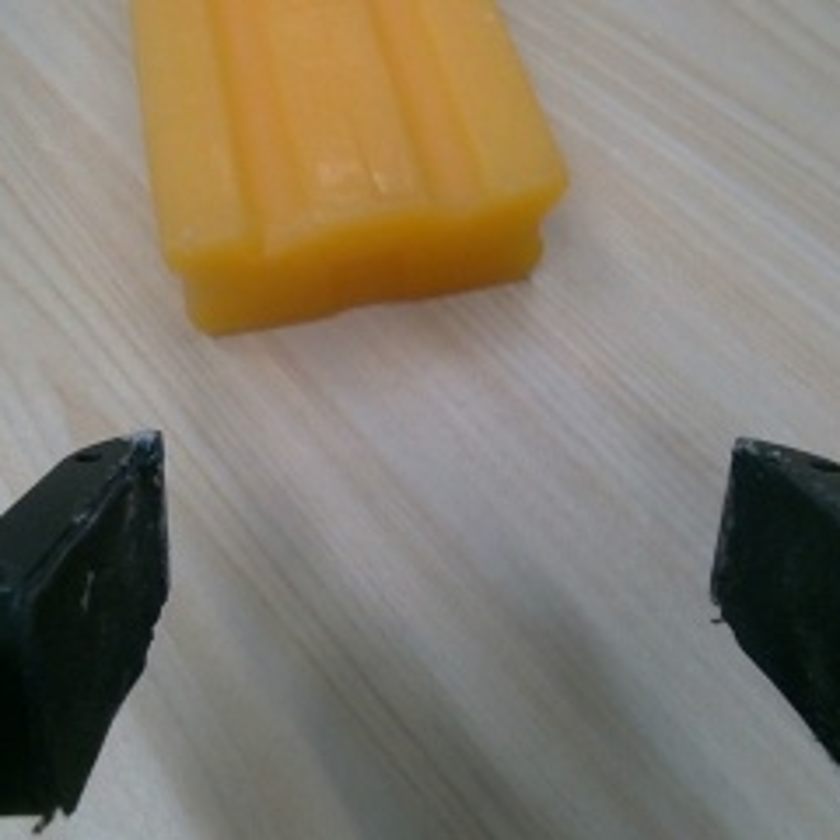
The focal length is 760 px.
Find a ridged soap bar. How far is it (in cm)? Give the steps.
Pixel: (358, 180)
Edge pixels: (153, 170), (545, 121)
Size in pixels = √((545 − 153)² + (170 − 121)²) = 395 px
Physical size ≈ 7.1 cm
Depth = focal length × physical size / size in pixels = 760 × 7.1 / 395 = 13.7 cm
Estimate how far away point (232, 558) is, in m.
0.13
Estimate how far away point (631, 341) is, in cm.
15.0
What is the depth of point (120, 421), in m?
0.14
